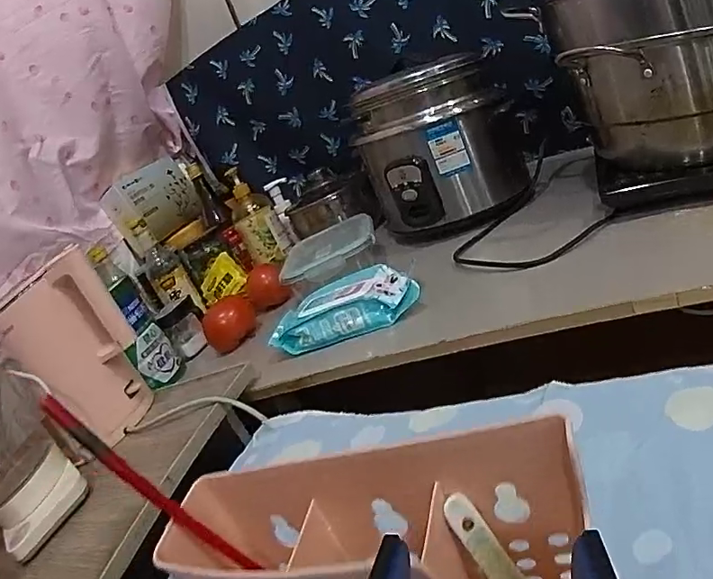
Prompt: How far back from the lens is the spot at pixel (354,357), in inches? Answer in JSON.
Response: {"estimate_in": 24.5}

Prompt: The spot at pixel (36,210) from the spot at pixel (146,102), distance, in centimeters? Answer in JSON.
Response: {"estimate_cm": 36.8}

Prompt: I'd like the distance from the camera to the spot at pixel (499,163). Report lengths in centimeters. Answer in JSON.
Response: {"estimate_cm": 81.0}

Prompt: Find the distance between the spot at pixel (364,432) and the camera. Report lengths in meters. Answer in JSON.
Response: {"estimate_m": 0.503}

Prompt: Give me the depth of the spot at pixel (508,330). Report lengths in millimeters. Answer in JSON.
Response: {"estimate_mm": 525}

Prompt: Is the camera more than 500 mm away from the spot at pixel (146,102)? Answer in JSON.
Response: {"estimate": true}

